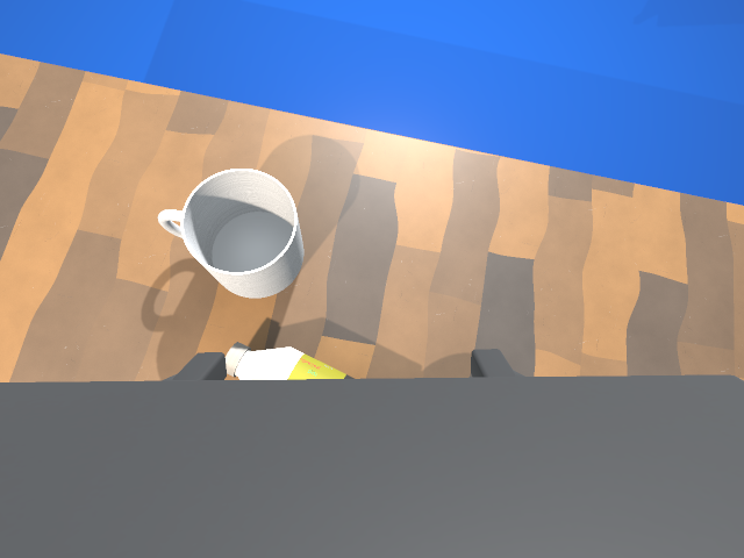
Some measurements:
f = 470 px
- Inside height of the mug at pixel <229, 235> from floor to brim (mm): 91
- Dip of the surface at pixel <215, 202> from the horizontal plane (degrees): 90
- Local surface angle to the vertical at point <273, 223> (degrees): 90
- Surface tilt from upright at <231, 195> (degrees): 0
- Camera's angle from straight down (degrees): 16
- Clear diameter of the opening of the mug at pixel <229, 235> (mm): 95
